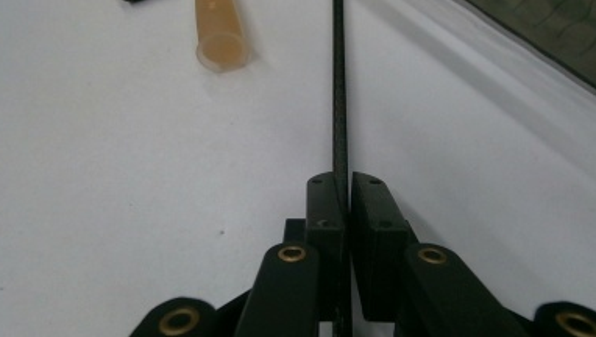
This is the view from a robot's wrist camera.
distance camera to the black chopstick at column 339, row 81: 13.6 centimeters.
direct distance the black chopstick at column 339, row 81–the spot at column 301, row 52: 2.4 centimeters.
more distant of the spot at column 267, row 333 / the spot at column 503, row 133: The spot at column 503, row 133.
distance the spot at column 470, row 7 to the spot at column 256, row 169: 11.6 centimeters.
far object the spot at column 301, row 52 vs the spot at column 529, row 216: The spot at column 301, row 52.
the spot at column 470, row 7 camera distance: 14.5 centimeters.
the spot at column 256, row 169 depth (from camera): 12.8 centimeters.
